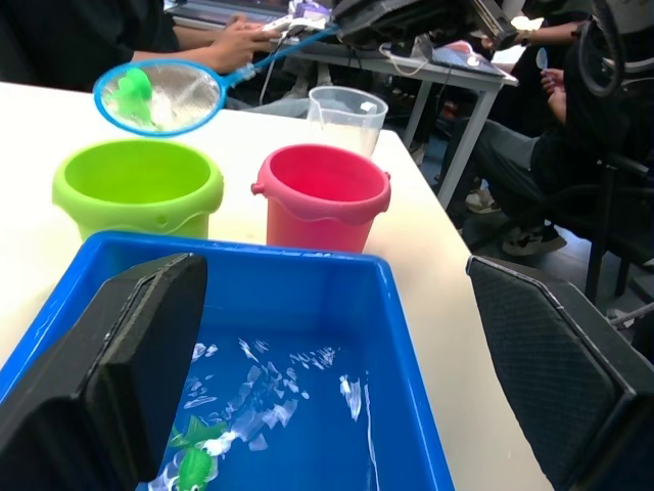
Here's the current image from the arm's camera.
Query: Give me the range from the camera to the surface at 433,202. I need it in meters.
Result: 0.491 meters
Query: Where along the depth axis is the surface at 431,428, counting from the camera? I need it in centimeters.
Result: 16.6 centimeters
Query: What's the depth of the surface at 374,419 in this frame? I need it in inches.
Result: 8.5 inches
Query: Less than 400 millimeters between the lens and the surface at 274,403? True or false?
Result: true
